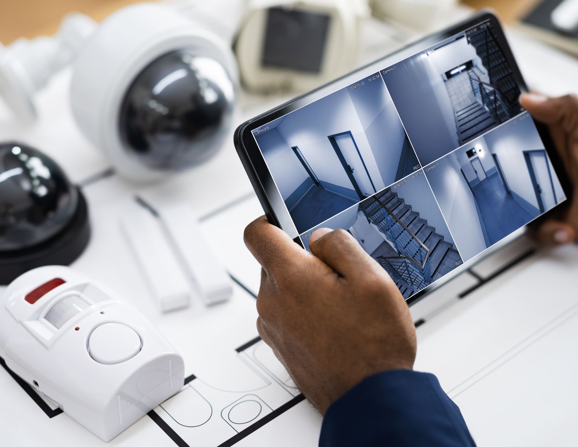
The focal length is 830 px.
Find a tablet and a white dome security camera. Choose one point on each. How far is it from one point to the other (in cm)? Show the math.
Tablet: pixel (410, 157), depth ~ 56.2 cm
White dome security camera: pixel (153, 92), depth ~ 65.5 cm
Offset across the image ~ 19.8 cm
Depth offset = 65.5 - 56.2 = 9.3 cm
Total distance = sqrt(offset across the image**2 + depth offset**2) = sqrt(19.8**2 + 9.3**2) = 21.9 cm
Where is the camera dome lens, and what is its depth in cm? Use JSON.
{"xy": [176, 111], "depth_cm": 65.6}
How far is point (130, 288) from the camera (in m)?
0.629
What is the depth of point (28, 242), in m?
0.617
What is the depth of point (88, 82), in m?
0.668
